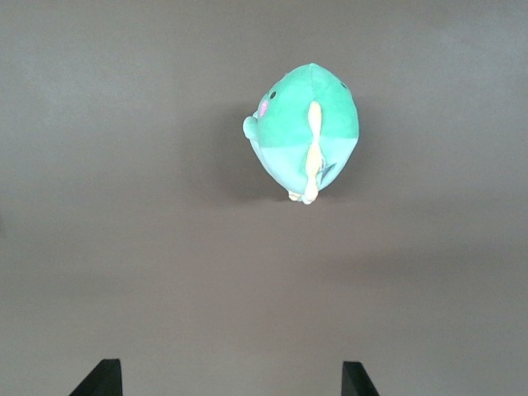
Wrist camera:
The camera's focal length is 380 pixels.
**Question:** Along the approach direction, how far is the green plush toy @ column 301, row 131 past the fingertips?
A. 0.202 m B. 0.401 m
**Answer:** A

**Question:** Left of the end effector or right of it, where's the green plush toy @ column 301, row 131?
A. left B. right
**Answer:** B

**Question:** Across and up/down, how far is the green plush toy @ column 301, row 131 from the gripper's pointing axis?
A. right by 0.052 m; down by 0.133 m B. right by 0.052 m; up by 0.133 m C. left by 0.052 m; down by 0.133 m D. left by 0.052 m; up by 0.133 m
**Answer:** B

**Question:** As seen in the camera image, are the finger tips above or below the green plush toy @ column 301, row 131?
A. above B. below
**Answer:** B

